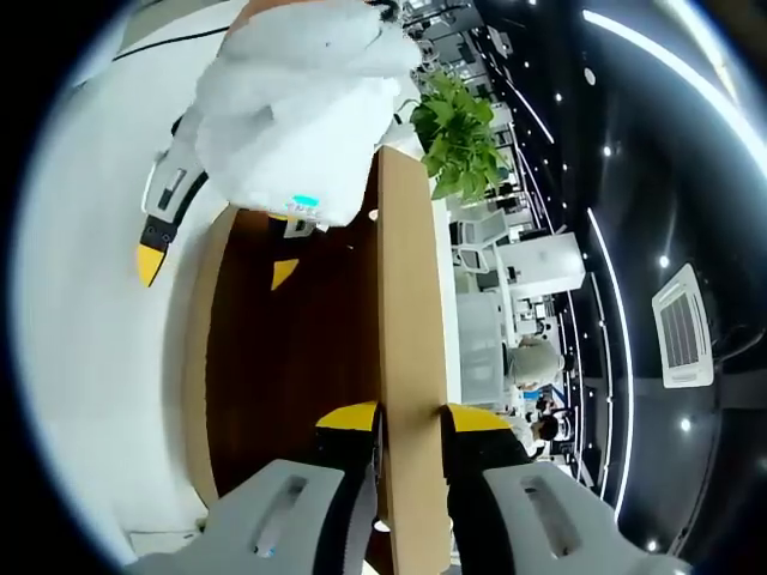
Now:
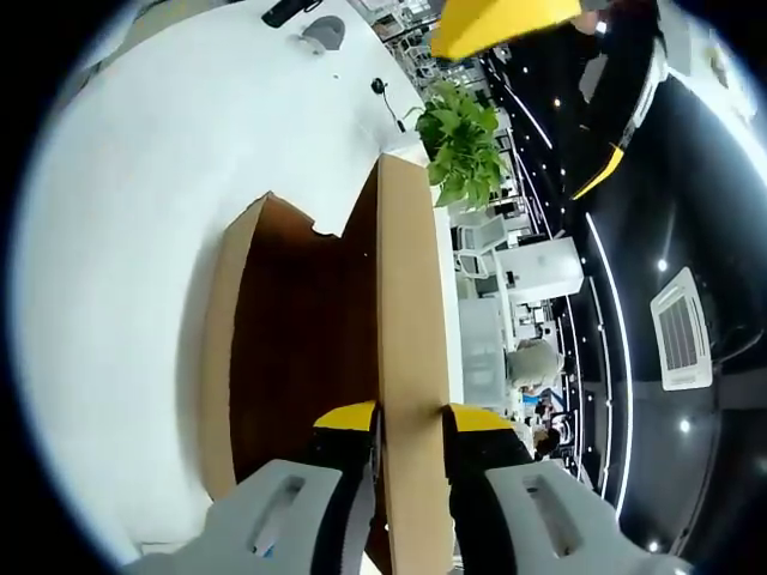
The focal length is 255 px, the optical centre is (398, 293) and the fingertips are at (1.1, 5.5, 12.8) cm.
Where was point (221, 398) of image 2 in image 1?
[199, 393]
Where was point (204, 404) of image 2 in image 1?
[186, 399]
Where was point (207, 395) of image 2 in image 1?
[188, 391]
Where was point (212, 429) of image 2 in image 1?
[193, 424]
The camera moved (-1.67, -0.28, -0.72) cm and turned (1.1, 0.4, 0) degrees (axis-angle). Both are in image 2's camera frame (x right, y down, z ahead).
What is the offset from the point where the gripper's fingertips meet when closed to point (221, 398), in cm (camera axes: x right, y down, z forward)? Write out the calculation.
Match in image 1: (199, 393)
Lens distortion: too large to triangulate
Estimated depth ~ 14.2 cm
Right of the camera ~ -13.1 cm
Down from the camera ~ 7.7 cm
Offset = (right, down, depth) - fingertips = (-13.1, 7.7, 14.2) - (1.1, 5.5, 12.8) = (-14.2, 2.2, 1.4) cm
Between the fingers? no
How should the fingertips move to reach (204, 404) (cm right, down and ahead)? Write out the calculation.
Match in image 1: (186, 399)
Lens distortion: too large to triangulate
Estimated depth ~ 16.5 cm
Right of the camera ~ -17.7 cm
Down from the camera ~ 10.1 cm
Offset = (right, down, depth) - fingertips = (-17.7, 10.1, 16.5) - (1.1, 5.5, 12.8) = (-18.8, 4.6, 3.7) cm
Between the fingers? no
